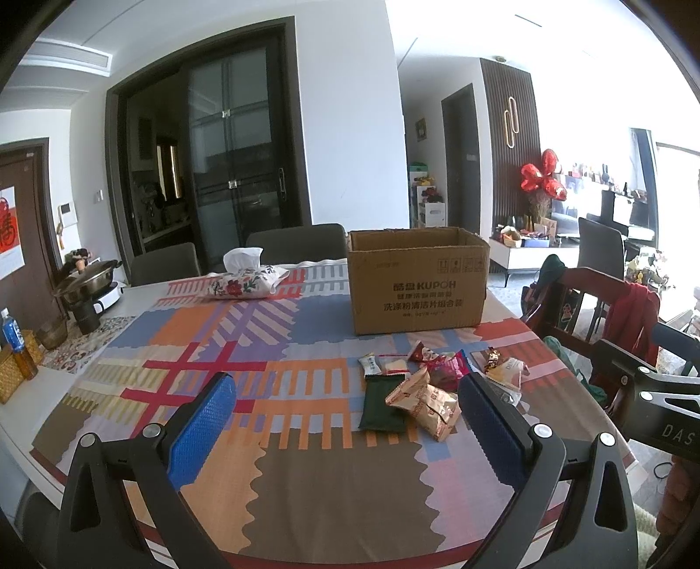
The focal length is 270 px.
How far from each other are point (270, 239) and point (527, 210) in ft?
8.665

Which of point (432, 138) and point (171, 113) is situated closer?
point (171, 113)

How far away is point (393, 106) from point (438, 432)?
165.3cm

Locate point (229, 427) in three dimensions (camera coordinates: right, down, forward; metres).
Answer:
(-0.147, 0.163, 0.287)

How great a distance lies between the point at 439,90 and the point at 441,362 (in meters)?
3.899

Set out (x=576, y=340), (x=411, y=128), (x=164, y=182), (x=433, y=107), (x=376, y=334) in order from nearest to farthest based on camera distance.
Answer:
(x=376, y=334), (x=576, y=340), (x=164, y=182), (x=433, y=107), (x=411, y=128)

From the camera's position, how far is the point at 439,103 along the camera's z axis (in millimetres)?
2882

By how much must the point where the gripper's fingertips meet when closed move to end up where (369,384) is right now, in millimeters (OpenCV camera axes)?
(29, 78, 208)

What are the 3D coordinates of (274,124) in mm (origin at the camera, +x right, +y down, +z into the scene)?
(-449, -1071, 1369)

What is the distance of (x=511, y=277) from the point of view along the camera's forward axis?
2292 mm

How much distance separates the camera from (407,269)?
0.399 meters

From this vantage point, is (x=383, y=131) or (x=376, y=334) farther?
(x=383, y=131)

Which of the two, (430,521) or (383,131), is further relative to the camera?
(383,131)

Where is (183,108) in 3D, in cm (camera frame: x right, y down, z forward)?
(-110.4, -127.7, 122.9)

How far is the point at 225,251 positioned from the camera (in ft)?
5.659

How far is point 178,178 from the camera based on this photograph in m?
3.024

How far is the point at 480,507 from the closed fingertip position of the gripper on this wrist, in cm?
20.7

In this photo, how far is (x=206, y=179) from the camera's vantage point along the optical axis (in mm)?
1493

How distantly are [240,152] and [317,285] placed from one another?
1.322m

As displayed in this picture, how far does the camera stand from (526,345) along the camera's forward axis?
1.229 feet

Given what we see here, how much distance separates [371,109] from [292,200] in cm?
74.9

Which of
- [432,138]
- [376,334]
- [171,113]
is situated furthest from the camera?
[432,138]

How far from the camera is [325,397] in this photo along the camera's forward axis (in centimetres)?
33.4

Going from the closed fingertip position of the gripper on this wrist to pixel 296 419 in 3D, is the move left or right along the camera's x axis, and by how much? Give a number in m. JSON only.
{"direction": "left", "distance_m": 0.061}

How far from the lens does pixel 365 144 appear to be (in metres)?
1.386

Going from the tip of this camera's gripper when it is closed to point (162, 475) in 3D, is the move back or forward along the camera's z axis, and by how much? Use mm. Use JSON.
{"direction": "back", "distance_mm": 85}

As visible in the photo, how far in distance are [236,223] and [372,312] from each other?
5.008ft
